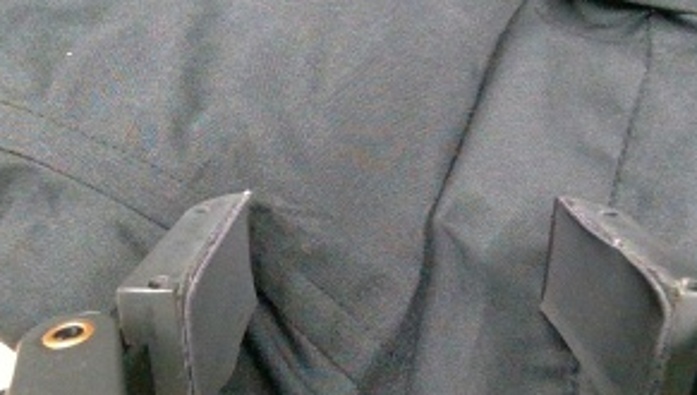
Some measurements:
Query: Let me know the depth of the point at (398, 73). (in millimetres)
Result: about 155 millimetres
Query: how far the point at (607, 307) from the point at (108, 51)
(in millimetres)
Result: about 142 millimetres
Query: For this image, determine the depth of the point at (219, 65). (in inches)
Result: about 5.9 inches
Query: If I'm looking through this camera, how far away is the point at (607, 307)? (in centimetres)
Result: about 8.2 centimetres
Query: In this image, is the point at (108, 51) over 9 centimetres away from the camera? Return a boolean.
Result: true
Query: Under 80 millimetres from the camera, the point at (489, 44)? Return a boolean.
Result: false
